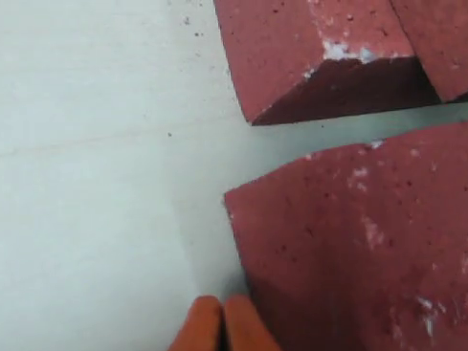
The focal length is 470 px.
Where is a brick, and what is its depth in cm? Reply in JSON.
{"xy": [310, 59], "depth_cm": 12.3}
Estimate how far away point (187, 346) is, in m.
0.090
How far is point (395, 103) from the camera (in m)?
0.176
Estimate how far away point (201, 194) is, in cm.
15.1
